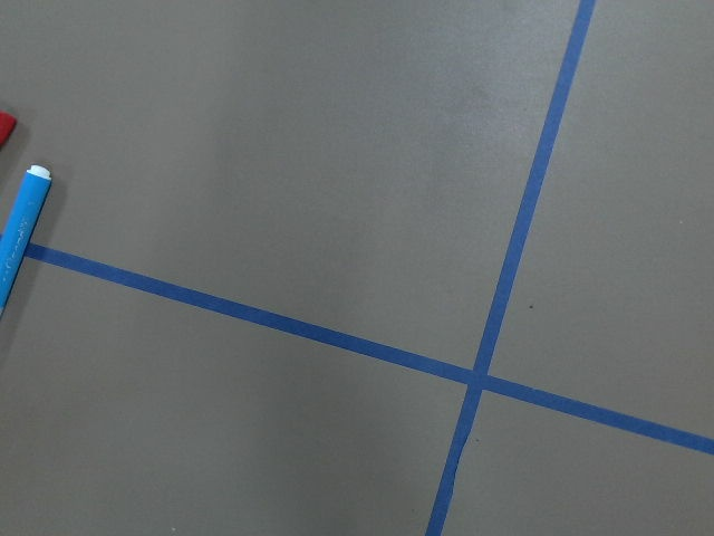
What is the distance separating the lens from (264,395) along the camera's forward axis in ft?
1.139

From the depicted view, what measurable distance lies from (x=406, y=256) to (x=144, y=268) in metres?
0.179

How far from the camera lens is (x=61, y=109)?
1.163ft

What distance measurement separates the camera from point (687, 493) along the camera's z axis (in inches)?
13.32

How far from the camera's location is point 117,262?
351 millimetres

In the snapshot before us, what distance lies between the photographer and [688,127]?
34.5cm

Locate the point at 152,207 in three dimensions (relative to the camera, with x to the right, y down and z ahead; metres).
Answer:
(-0.140, -0.040, 0.352)

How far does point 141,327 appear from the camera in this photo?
1.148 feet

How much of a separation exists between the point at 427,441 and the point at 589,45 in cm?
28.9

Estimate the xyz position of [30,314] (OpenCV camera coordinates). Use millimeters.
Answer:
(-224, 33, 352)

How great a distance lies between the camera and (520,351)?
0.344 m

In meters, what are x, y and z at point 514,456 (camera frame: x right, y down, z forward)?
(0.105, 0.126, 0.342)

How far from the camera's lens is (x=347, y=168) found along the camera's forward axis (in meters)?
0.350

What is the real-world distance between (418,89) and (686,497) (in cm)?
32.5

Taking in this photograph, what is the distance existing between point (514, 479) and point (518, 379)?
0.219 feet

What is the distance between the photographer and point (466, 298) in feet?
1.135

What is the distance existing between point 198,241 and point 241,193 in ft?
0.145

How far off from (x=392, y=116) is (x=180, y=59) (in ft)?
0.496
